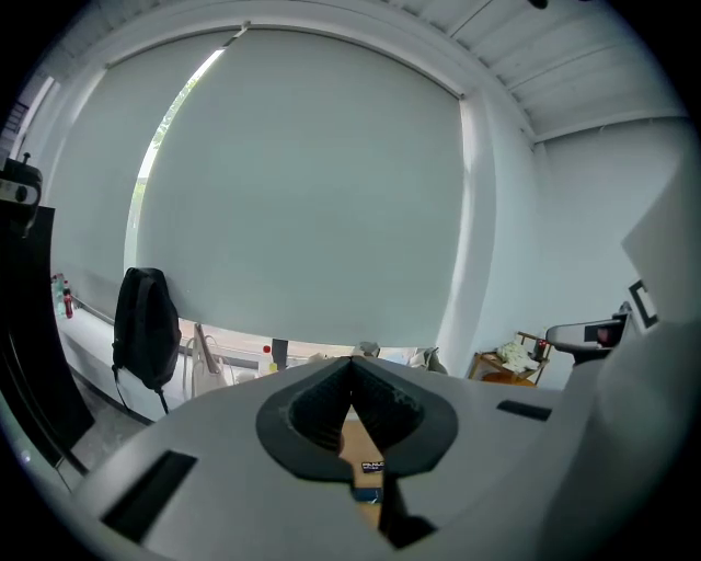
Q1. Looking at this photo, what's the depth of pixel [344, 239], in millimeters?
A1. Depth: 675 millimetres.

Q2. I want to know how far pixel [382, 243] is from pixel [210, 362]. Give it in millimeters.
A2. Somewhere around 783 millimetres.

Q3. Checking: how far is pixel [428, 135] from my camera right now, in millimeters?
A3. That's 716 millimetres.

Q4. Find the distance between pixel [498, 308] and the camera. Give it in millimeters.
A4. Pixel [498, 308] sits about 747 millimetres away.

